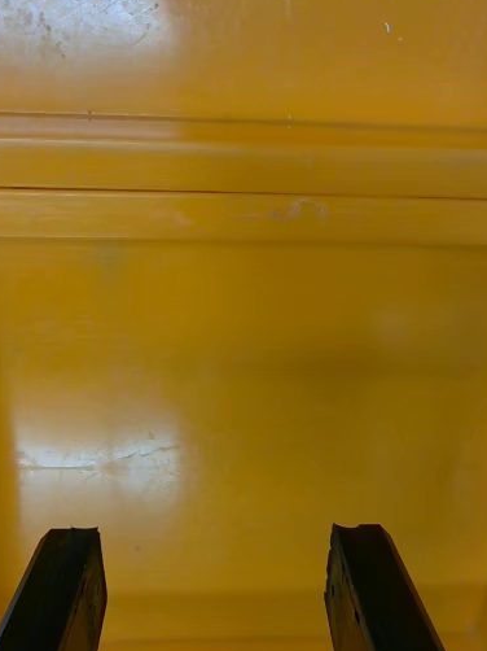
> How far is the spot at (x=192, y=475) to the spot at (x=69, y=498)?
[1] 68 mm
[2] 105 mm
[1] 68 mm
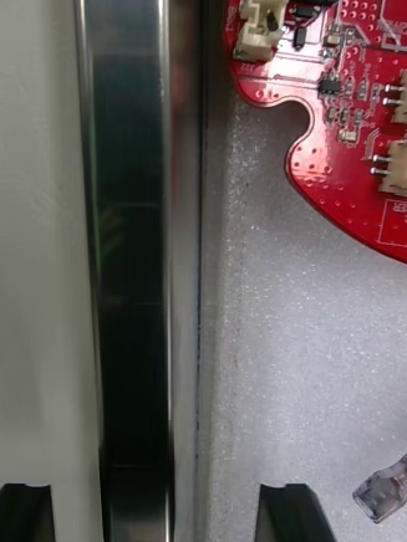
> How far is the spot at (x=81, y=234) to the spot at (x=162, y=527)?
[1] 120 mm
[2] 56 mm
[2] 56 mm
